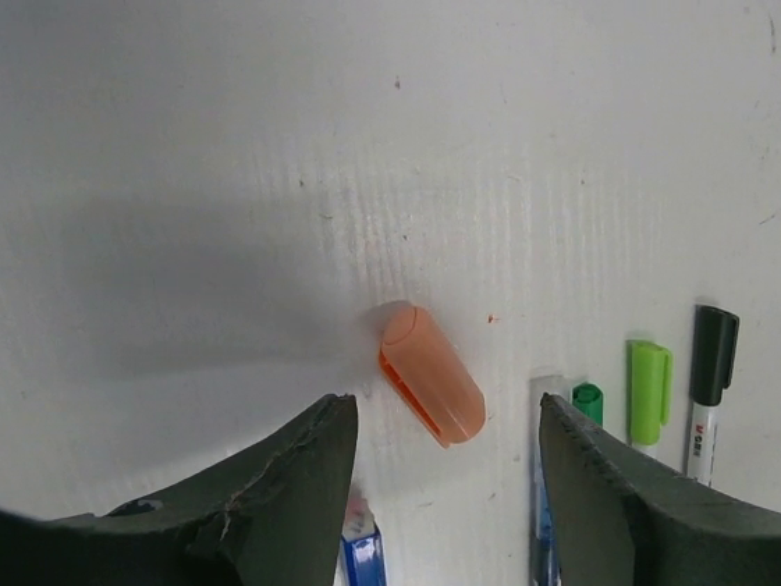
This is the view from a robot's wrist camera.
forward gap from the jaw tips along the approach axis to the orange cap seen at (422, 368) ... 1.0 centimeters.
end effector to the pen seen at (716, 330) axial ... 6.0 centimeters.
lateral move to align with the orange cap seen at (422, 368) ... Left: 0.7 centimeters.
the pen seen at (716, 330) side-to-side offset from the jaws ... Right: 10.6 centimeters.
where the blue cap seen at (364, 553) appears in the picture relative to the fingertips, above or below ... Below.
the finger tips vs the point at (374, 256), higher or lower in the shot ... Lower.
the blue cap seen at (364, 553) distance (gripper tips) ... 5.8 centimeters.
